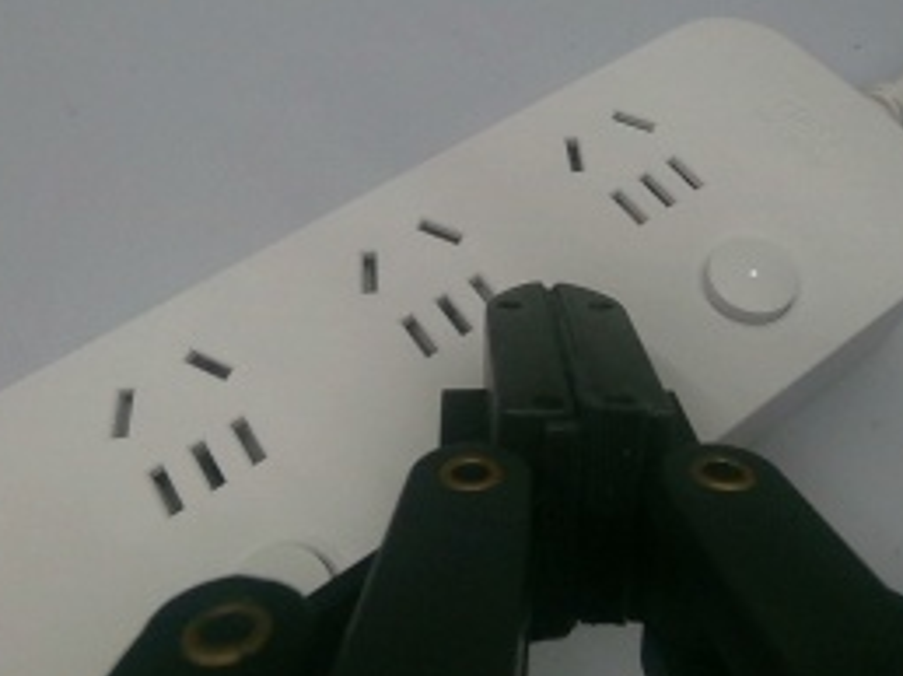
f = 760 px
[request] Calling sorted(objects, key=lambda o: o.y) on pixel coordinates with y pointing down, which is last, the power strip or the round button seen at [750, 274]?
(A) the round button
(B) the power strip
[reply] B
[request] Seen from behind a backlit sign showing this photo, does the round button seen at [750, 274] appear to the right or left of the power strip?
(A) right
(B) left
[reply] B
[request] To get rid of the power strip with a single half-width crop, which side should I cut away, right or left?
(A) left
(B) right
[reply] A
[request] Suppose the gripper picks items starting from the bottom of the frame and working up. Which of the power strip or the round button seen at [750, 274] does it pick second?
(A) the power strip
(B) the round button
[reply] B
